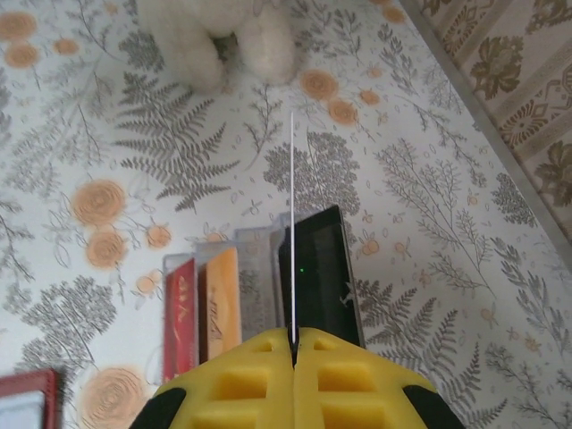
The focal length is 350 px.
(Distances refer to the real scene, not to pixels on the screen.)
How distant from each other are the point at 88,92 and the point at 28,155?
0.078m

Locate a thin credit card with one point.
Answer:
(292,223)

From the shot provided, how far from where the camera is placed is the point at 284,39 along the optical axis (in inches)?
13.00

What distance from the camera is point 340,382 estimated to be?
0.231ft

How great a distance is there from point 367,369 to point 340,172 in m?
0.267

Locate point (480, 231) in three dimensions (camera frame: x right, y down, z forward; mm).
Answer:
(178, 16, 322)

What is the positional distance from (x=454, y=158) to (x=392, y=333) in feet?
0.624

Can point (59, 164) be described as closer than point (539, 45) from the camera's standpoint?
Yes

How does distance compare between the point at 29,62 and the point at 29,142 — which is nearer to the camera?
the point at 29,142

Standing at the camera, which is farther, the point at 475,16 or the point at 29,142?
the point at 475,16

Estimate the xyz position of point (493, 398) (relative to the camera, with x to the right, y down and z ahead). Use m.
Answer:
(0.158, 0.141, 0.265)

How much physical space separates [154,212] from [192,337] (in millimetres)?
118

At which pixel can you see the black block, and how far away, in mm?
[317, 268], 176 mm

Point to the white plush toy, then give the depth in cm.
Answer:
[222,16], 29.2 cm

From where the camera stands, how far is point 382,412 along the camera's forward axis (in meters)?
0.057

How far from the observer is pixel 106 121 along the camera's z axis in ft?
1.020

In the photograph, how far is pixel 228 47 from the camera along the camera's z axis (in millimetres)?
366

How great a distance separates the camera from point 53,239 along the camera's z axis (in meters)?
0.264

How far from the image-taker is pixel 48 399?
22.0cm

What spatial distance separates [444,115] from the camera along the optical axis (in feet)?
1.226
